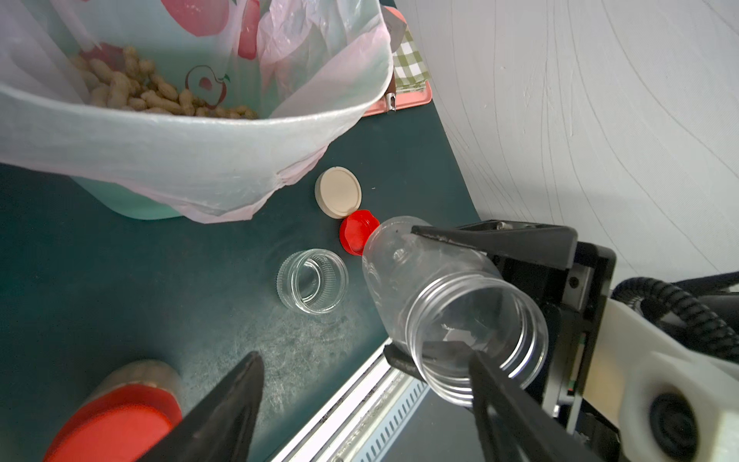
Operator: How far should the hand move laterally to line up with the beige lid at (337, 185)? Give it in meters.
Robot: Around 0.046 meters to the left.
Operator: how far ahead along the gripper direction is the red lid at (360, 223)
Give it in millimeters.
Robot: About 325 millimeters along the axis.
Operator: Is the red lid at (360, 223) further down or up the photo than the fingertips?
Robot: The red lid at (360, 223) is further up in the photo.
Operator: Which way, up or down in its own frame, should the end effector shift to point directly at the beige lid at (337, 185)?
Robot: You'd move down.
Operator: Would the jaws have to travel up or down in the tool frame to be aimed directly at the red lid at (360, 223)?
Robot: Shift down.
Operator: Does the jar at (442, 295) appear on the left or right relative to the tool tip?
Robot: Right, as far as I can tell.
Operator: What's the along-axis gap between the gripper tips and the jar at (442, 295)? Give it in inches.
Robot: About 1.2 inches, forward only.
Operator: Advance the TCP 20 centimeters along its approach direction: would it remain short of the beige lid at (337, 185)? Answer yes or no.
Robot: Yes.
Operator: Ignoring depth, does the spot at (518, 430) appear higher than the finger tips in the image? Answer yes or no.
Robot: No.
